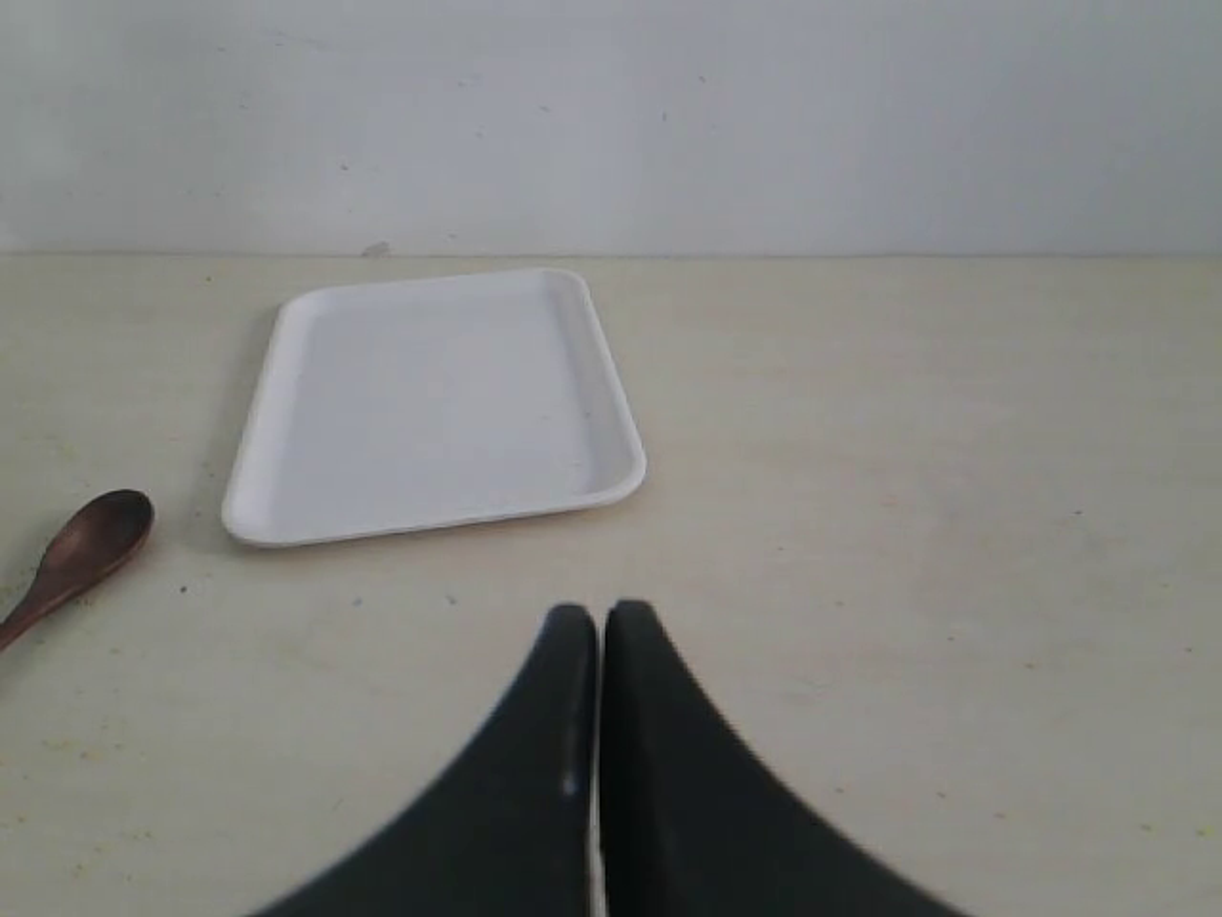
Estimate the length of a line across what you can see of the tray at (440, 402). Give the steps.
Real size ≈ 19.5 cm
Edge pixels: (247, 424), (617, 379)
Size in pixels = √((617 - 247)² + (424 - 379)²) = 373 px
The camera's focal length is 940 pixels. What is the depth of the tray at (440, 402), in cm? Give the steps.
Depth = focal length × real size / size in pixels = 940 × 19.5 / 373 = 49.1 cm
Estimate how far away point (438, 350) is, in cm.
56.9
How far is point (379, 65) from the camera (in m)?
0.614
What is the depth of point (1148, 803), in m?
0.307
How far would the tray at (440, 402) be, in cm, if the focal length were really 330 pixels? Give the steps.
Depth = focal length × real size / size in pixels = 330 × 19.5 / 373 = 17.3 cm
